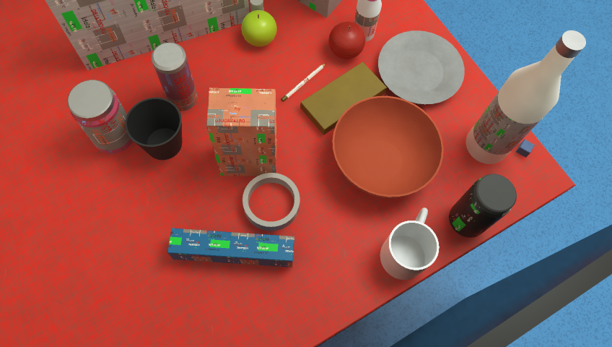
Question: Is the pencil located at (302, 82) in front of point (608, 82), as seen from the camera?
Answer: yes

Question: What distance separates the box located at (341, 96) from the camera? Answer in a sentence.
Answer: The box located at (341, 96) has a depth from the camera of 93.0 centimetres.

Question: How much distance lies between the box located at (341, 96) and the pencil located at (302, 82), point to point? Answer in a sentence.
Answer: From the box located at (341, 96) to the pencil located at (302, 82) it is 8.0 centimetres.

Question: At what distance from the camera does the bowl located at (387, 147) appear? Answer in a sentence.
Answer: The distance between the camera and the bowl located at (387, 147) comes out to 91.6 centimetres.

